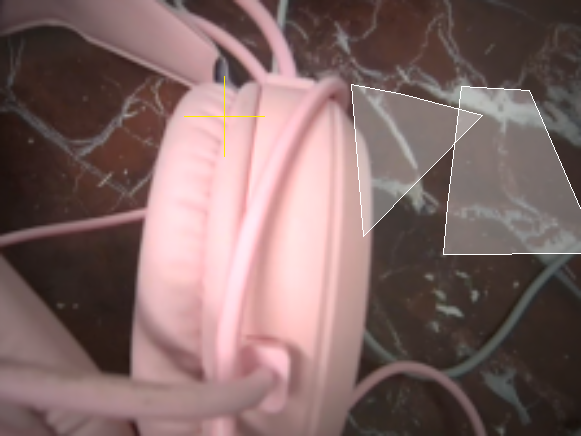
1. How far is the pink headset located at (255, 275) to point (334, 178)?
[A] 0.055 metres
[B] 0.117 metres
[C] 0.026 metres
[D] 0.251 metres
[C]
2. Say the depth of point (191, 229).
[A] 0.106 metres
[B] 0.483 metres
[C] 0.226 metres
[A]
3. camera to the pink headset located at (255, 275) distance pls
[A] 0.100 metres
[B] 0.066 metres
[A]
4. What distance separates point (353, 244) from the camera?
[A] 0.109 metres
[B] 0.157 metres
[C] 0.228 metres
[A]
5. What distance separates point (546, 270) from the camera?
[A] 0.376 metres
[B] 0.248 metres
[B]
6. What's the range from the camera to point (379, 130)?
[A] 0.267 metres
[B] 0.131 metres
[A]
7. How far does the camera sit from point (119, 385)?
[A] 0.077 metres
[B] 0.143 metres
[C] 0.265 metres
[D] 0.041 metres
[A]
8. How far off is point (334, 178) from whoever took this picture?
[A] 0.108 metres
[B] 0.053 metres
[A]
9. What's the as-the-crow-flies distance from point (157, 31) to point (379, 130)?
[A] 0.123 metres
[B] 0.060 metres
[A]
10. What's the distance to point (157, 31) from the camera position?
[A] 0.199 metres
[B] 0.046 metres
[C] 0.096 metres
[A]
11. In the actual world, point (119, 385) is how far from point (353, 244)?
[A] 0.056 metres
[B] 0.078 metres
[A]
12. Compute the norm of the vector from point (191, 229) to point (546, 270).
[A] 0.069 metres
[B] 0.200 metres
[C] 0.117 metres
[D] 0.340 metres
[B]
